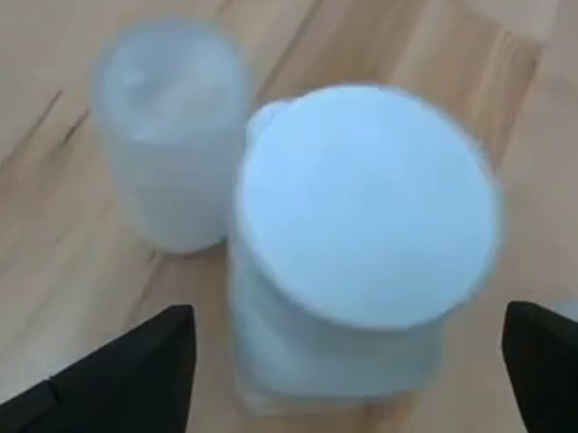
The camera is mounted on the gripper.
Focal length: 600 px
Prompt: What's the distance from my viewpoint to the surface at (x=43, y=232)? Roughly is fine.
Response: It's 16 centimetres away.

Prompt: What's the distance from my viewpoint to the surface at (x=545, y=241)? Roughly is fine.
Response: It's 18 centimetres away.

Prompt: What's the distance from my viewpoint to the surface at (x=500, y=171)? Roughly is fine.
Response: It's 19 centimetres away.

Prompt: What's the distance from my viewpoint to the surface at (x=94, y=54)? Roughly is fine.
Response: It's 18 centimetres away.

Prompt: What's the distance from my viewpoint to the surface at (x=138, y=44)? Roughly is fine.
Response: It's 12 centimetres away.

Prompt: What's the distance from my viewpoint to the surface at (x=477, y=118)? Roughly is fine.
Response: It's 19 centimetres away.

